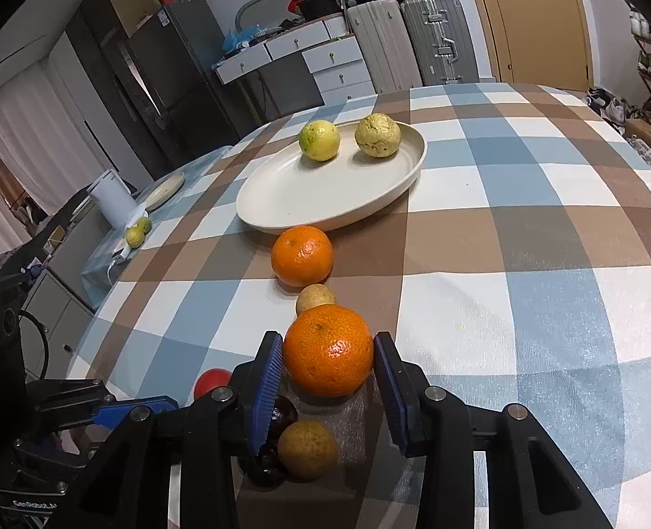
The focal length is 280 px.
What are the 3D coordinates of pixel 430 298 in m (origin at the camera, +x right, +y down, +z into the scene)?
(0.060, 0.019, 0.153)

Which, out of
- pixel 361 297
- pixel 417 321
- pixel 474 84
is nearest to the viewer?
pixel 417 321

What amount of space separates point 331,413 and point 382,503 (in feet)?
0.178

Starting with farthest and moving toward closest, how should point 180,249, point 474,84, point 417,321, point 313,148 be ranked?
point 474,84 > point 180,249 > point 313,148 > point 417,321

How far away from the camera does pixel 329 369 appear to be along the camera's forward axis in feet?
0.340

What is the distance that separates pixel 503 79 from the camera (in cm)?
145.6

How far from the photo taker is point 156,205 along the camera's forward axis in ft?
2.600

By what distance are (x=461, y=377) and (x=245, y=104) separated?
232.2 centimetres

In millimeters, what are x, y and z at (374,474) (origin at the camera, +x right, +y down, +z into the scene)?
(22, 94, 100)

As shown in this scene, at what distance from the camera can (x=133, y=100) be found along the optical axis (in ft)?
5.912

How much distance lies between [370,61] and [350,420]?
1755mm

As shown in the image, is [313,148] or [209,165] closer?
[313,148]

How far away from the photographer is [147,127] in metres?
2.038

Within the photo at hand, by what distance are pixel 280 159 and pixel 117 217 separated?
94.7 centimetres

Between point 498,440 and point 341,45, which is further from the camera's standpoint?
point 341,45

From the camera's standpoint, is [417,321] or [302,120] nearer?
[417,321]

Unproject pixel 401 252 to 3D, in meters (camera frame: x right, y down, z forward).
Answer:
(0.051, -0.008, 0.185)

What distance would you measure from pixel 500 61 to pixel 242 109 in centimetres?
199.8

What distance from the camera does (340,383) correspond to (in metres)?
0.105

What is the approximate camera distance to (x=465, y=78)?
3.961 ft

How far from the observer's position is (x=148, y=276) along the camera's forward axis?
12.03 inches

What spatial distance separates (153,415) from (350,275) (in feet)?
0.481

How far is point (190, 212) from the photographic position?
0.386 m
